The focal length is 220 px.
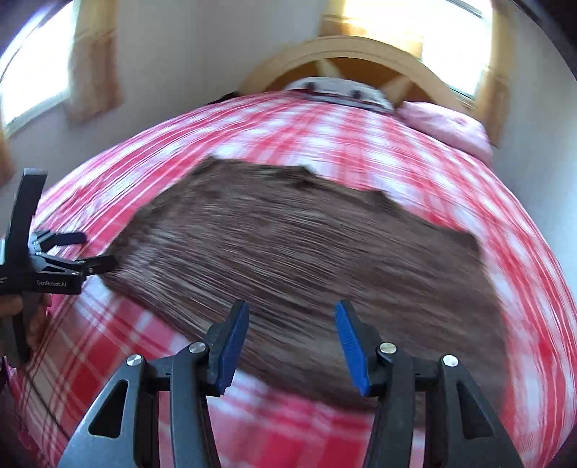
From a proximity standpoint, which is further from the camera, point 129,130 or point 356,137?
point 129,130

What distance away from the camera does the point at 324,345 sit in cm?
15.5

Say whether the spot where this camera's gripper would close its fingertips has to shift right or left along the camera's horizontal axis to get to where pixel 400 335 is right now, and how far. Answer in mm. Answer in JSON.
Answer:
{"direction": "right", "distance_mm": 88}

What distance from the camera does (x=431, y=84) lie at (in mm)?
967

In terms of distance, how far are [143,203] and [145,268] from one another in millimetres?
141

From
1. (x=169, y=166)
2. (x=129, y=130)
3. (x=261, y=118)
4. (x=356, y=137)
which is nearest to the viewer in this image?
(x=169, y=166)

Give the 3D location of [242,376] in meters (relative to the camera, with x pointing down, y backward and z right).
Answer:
(0.091, -0.134, -0.034)

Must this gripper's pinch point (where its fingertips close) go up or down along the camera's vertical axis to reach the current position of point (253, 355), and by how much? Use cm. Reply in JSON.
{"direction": "down", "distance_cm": 4.3}

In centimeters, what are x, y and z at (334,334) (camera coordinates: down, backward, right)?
(6.8, -16.1, 3.4)

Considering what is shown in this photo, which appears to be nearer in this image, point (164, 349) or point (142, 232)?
point (164, 349)

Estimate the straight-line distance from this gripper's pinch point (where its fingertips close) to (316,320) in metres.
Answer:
0.05

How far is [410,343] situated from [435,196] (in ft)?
1.09

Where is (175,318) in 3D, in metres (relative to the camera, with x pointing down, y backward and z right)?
(0.060, -0.160, -0.096)

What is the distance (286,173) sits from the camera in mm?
313

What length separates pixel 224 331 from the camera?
8.2 centimetres

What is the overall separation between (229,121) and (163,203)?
0.51m

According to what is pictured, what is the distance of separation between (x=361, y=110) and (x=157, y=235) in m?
1.18

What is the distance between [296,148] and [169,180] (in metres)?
0.27

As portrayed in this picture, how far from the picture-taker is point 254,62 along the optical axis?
4.213 ft

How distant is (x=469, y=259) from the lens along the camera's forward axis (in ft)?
0.70

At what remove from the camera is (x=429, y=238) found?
0.800 ft

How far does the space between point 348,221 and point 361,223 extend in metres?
0.02

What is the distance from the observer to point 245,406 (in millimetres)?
118

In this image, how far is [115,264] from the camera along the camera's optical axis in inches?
7.36

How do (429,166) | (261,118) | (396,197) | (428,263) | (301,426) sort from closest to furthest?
1. (301,426)
2. (428,263)
3. (396,197)
4. (429,166)
5. (261,118)

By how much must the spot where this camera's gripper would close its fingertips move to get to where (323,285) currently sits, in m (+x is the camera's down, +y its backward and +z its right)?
(-0.003, -0.063, 0.028)

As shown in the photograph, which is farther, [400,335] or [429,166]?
[429,166]
